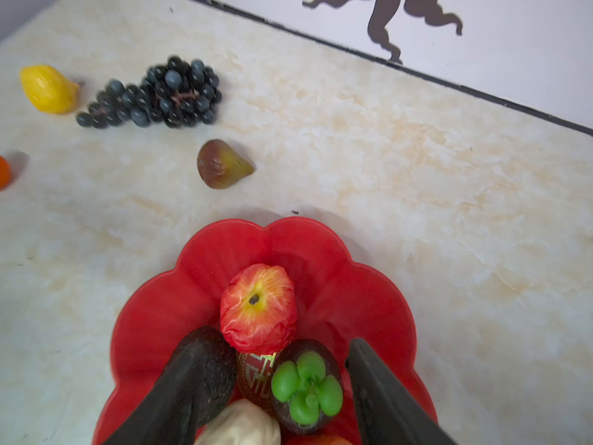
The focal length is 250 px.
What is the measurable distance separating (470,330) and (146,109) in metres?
0.43

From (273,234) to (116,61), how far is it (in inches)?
14.66

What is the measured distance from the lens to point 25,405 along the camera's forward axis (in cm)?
20.5

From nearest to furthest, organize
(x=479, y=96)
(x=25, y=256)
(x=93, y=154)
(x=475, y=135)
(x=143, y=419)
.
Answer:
(x=143, y=419) < (x=25, y=256) < (x=93, y=154) < (x=475, y=135) < (x=479, y=96)

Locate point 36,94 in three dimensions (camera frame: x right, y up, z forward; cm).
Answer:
(-32.3, 14.7, 27.6)

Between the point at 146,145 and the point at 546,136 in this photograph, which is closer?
the point at 146,145

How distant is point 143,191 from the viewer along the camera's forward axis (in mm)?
287

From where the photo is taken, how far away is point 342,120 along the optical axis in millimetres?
361

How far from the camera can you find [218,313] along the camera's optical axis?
24.5 cm

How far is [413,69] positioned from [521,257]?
0.32 m

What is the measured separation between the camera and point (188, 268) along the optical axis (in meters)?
0.22

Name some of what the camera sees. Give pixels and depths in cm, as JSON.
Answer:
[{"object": "apple", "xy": [257, 304], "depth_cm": 19.4}, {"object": "bowl", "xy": [168, 308], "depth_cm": 21.6}, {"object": "worktop", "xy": [430, 193], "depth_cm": 33.3}]

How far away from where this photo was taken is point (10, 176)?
273 millimetres

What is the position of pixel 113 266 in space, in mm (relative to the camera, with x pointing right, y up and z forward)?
(-198, -44, 254)

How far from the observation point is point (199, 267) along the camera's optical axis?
0.23m

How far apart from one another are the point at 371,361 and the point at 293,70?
15.85 inches

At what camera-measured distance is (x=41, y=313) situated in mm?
230

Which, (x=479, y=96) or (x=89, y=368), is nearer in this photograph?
(x=89, y=368)
